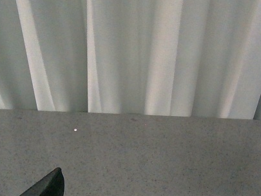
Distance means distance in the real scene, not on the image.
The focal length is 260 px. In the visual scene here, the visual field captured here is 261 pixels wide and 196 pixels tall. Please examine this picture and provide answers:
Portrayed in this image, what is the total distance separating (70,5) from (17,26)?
131mm

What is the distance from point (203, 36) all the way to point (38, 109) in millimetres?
457

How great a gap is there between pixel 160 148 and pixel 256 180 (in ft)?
0.660

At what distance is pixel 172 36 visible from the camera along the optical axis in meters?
0.568

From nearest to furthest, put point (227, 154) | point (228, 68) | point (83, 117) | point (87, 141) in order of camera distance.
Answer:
point (227, 154)
point (87, 141)
point (228, 68)
point (83, 117)

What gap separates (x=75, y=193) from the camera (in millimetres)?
432

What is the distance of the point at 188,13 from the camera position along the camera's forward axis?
0.551 metres

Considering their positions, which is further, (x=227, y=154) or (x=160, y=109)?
(x=160, y=109)

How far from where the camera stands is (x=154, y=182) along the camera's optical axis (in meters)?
0.452

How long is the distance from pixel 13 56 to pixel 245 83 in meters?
0.566

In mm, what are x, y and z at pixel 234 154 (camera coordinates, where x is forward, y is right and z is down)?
(527, 221, 120)

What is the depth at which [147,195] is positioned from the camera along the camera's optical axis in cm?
42.5

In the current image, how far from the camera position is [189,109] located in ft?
2.212

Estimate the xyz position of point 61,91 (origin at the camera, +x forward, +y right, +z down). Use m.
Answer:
(0.673, -0.175, -0.014)

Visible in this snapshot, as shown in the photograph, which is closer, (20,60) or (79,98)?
(20,60)

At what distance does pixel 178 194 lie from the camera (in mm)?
427

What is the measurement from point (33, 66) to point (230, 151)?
0.487m

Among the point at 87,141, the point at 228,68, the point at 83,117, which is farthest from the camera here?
the point at 83,117

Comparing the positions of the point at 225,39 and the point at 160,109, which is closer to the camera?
the point at 225,39

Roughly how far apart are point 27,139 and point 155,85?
12.72 inches

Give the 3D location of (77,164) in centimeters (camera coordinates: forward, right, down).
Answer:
(49.8, -10.4, 13.1)

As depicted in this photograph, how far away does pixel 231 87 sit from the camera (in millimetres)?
622

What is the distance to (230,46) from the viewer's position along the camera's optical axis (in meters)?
0.595
